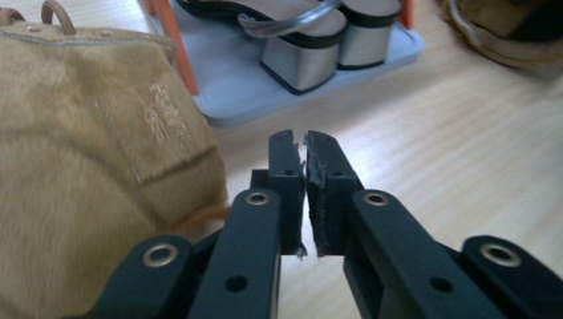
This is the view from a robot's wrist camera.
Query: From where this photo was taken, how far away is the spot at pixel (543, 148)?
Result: 25.5 cm, roughly.
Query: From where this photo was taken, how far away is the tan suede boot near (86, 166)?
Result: 10.9 cm, roughly.
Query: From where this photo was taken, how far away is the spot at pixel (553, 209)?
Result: 22.4 cm, roughly.
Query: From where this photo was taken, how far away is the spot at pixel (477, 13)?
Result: 32.1 cm, roughly.
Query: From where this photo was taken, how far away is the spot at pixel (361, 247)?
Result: 7.4 cm, roughly.
